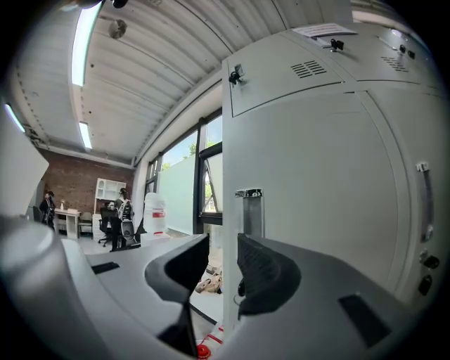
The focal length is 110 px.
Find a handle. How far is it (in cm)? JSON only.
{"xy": [249, 210], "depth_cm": 15.7}
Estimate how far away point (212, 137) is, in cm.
147.6
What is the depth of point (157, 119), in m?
1.818
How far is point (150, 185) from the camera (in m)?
2.781
